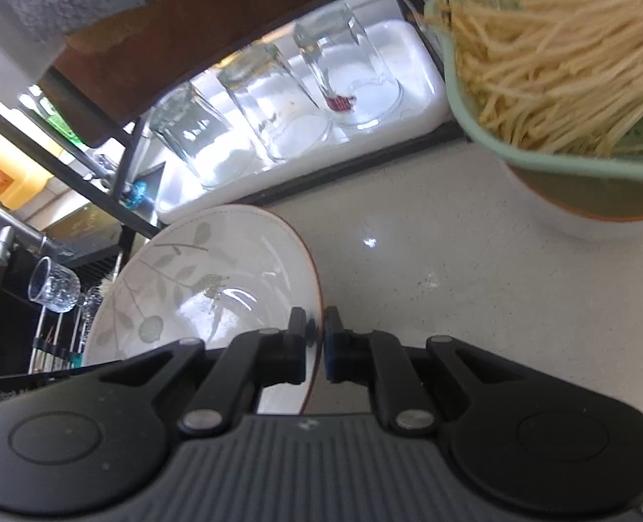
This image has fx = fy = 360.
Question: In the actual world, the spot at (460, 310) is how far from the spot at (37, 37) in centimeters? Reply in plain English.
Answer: My estimate is 32.3 centimeters.

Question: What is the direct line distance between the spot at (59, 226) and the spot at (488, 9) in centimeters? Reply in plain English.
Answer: Looks like 66.3 centimeters.

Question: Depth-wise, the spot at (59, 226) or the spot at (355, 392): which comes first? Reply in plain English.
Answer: Closer: the spot at (355, 392)

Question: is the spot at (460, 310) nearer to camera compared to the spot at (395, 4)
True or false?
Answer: true

